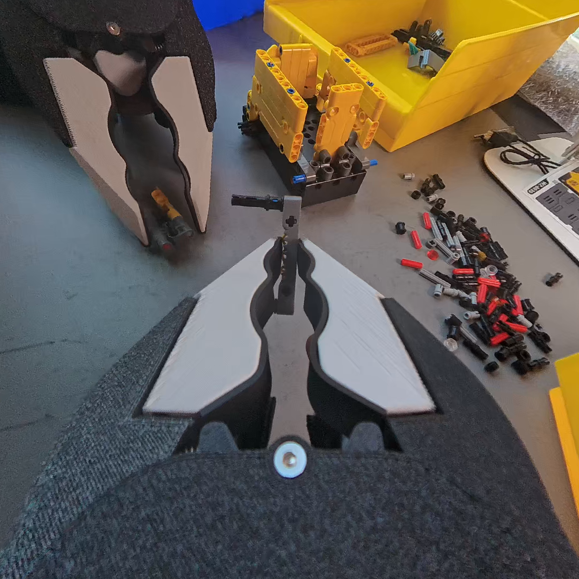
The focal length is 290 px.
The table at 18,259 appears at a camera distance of 17.8 centimetres.
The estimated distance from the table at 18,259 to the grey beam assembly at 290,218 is 16.9 centimetres.
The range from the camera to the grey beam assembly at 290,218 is 13.1 centimetres.
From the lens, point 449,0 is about 37.5 centimetres away.
